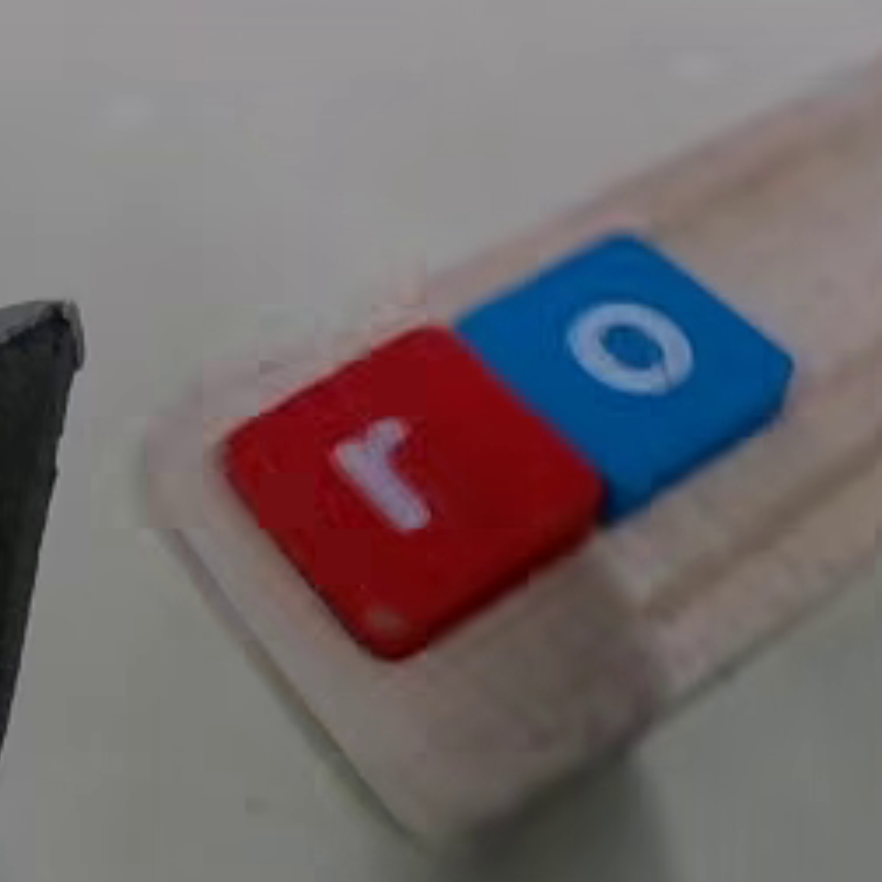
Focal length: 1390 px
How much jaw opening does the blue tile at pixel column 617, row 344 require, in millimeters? The blue tile at pixel column 617, row 344: about 30 mm.
